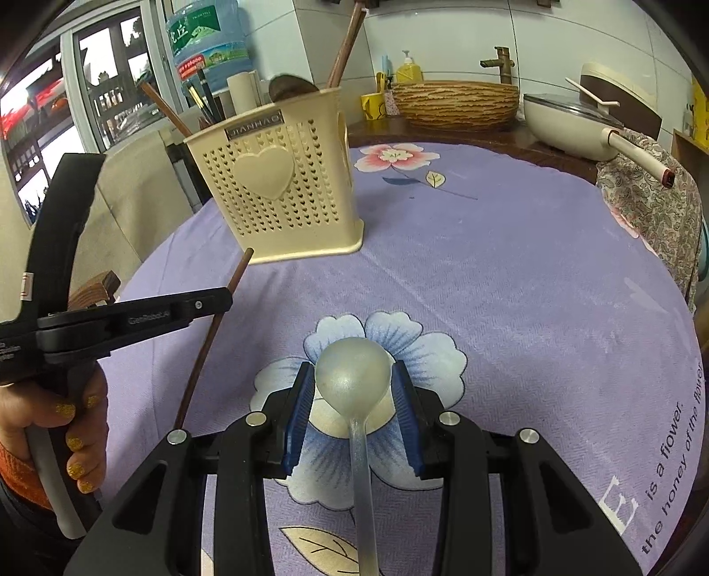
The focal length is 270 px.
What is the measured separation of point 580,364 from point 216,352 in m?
0.274

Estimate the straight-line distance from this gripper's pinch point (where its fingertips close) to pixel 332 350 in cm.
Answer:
1.6

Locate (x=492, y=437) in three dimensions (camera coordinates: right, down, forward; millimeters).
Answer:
(44, 44, 71)

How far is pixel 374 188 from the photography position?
36.2 centimetres

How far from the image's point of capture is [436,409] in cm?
8.6

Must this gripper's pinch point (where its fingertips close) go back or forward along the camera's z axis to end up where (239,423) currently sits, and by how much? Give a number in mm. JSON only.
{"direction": "back", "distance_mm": 56}

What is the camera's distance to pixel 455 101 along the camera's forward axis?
19.33 inches

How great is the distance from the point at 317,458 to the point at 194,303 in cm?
11.9

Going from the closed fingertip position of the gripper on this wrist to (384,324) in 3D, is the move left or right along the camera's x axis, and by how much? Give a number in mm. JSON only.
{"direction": "right", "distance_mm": 21}

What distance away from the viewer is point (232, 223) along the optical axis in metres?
0.250

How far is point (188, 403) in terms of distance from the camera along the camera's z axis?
17.0 centimetres

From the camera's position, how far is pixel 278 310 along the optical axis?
22.6 centimetres

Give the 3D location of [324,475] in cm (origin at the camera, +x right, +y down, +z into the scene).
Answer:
(-1.7, 9.7, 12.6)

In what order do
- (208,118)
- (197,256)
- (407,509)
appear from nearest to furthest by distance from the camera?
(407,509), (208,118), (197,256)

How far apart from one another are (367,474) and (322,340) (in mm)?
104

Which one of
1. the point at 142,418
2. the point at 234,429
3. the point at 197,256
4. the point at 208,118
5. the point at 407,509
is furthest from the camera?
the point at 197,256

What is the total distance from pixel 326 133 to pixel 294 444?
0.660ft

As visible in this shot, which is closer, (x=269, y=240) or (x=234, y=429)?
(x=234, y=429)

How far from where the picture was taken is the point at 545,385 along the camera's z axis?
0.424 feet

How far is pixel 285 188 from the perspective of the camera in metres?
0.217

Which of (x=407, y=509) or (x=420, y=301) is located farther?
(x=420, y=301)

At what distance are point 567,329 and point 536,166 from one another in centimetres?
36.0

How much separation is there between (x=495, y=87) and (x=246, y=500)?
2.552ft

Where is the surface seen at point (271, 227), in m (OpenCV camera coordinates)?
(-0.082, -0.070, 0.254)

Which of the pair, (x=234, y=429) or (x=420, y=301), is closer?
(x=234, y=429)

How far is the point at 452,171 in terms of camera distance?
0.369 m

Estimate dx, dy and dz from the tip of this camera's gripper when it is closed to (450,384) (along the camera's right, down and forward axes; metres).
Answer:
(0.057, 0.015, 0.021)
